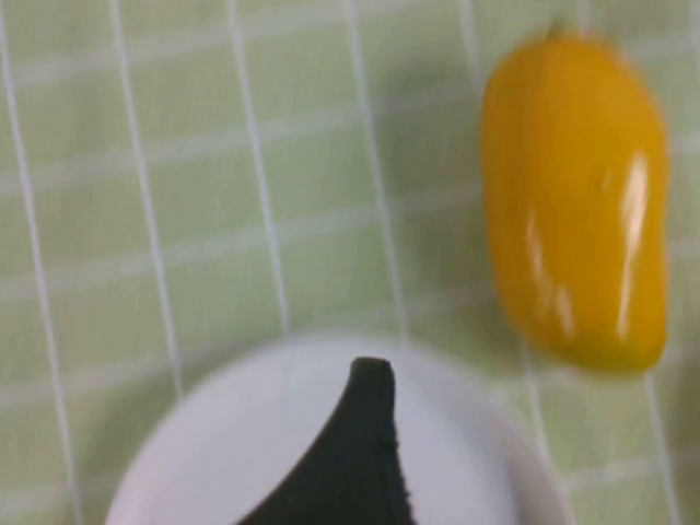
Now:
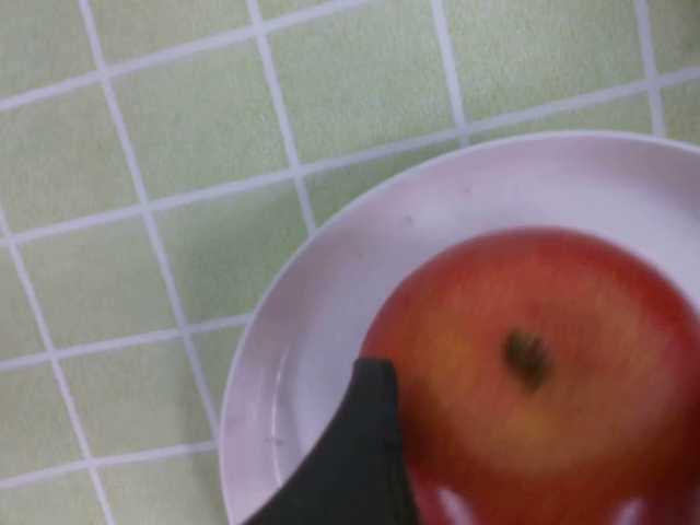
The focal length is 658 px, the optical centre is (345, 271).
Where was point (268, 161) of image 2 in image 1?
[154, 335]
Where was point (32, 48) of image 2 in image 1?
out of view
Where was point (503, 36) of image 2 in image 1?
[314, 265]
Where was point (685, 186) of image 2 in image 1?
[419, 361]
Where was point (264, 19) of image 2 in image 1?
[160, 242]
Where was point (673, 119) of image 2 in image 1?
[415, 320]
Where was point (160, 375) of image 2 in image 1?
[50, 500]
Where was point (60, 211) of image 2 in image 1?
out of view
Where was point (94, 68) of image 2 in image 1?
[31, 266]
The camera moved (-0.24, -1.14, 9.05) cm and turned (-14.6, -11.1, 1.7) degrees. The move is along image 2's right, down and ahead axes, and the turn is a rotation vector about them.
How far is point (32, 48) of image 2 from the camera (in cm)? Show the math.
Match in image 1: out of view, so can't triangulate
Depth ≈ 19.9 cm
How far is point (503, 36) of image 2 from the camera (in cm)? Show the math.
Match in image 1: (314, 265)
Lens distortion: small
Without the rotation = (314, 265) rotated by (14.6, 11.1, -1.7) degrees = (441, 91)
Disparity in x = 441 - 503 = -62 px
Pixels from centre = 441 - 345 = 96 px
Depth = (focal length * move right - pixels from centre * move ahead) / disparity = (658 * (-0.24) - 96 * 9.05) / (-62) = (-157.92 - 868.8) / (-62) = -1026.72 / (-62) = 16.6 cm
